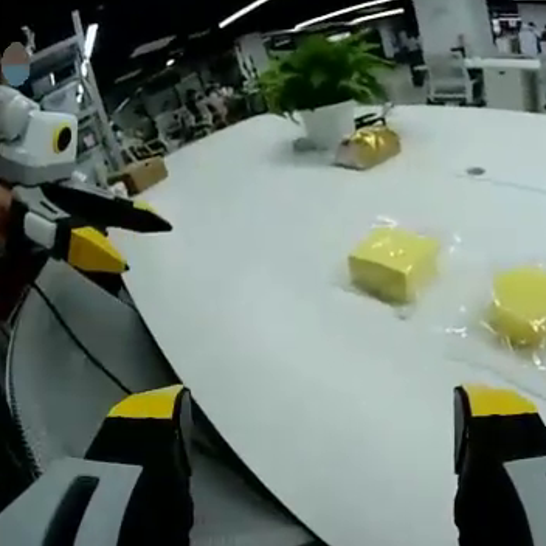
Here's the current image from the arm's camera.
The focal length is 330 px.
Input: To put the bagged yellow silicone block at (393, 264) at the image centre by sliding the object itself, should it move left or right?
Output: left
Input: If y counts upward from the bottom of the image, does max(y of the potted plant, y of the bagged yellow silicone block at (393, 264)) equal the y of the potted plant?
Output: yes
